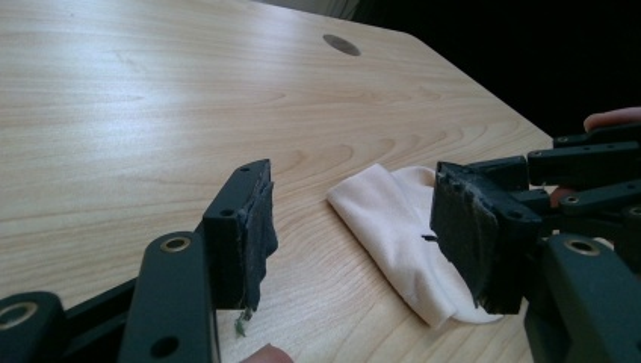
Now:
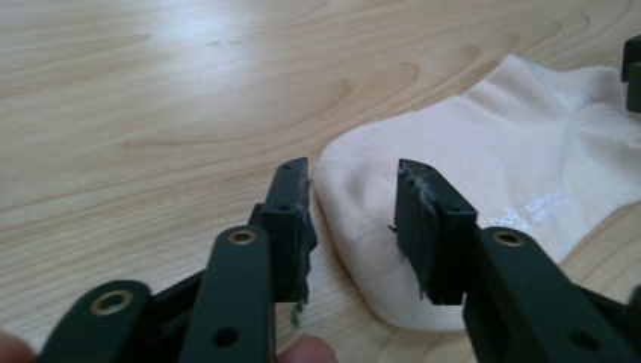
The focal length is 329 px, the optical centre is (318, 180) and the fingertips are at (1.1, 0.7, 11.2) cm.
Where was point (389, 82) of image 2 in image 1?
[332, 156]
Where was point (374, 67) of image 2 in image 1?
[320, 144]
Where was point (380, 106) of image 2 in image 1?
[327, 172]
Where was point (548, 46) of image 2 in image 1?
[438, 146]
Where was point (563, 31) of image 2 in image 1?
[447, 138]
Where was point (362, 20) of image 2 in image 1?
[309, 111]
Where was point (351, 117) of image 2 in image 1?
[307, 177]
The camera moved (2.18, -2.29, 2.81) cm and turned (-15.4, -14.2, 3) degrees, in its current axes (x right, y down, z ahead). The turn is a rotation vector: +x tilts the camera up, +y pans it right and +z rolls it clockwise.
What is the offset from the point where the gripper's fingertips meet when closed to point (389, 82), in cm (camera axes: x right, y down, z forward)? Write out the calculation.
Match in image 1: (332, 156)
Lens distortion: small
With the camera's turn undone = (332, 156) rotated by (15.4, 14.2, -3) degrees = (416, 56)
Disparity in x = 416 − 389 = 27 px
Pixels from centre = 416 − 318 = 98 px
Depth = (focal length × move right − pixels from centre × move ahead) ÷ disparity = (329 × 2.18 − 98 × 2.81) ÷ 27 = (717.22 − 275.38) ÷ 27 = 441.84 ÷ 27 = 16.4 cm
Right of the camera = (x − centre x) × depth ÷ focal length = (389 − 318) × 16.4 ÷ 329 = 3.5 cm
Down from the camera = (y − centre y) × depth ÷ focal length = (82 − 180) × 16.4 ÷ 329 = -4.9 cm
From the fingertips = (right, down, depth) − fingertips = (3.5, -4.9, 16.4) − (1.1, 0.7, 11.2) = (2.4, -5.6, 5.2) cm
Between the fingers? no
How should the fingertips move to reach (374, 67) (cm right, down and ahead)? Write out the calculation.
Match in image 1: (320, 144)
Lens distortion: small
With the camera's turn undone = (320, 144) rotated by (15.4, 14.2, -3) degrees = (402, 44)
Disparity in x = 402 − 374 = 28 px
Pixels from centre = 402 − 318 = 84 px
Depth = (focal length × move right − pixels from centre × move ahead) ÷ disparity = (329 × 2.18 − 84 × 2.81) ÷ 28 = (717.22 − 236.04) ÷ 28 = 481.18 ÷ 28 = 17.2 cm
Right of the camera = (x − centre x) × depth ÷ focal length = (374 − 318) × 17.2 ÷ 329 = 2.9 cm
Down from the camera = (y − centre y) × depth ÷ focal length = (67 − 180) × 17.2 ÷ 329 = -5.9 cm
From the fingertips = (right, down, depth) − fingertips = (2.9, -5.9, 17.2) − (1.1, 0.7, 11.2) = (1.8, -6.6, 6.0) cm
Between the fingers? no
